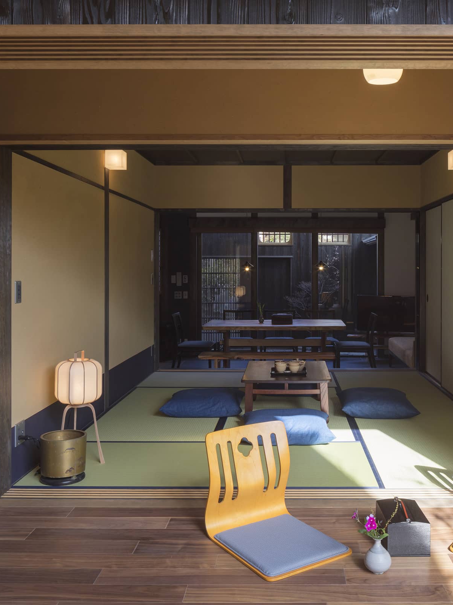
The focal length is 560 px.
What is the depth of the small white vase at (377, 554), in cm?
233.0
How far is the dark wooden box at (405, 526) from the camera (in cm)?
247.9
